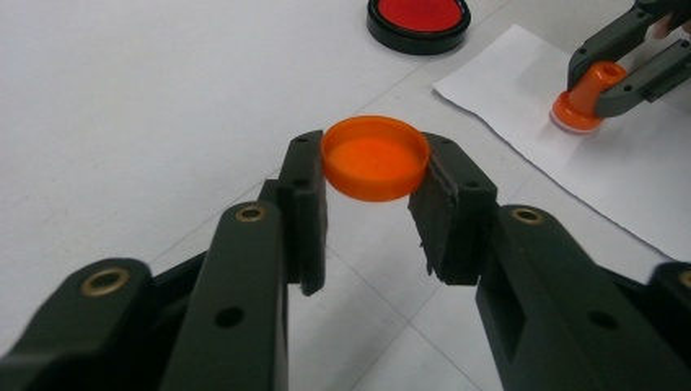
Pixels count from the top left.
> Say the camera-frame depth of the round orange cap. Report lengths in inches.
4.0
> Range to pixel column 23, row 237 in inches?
5.9
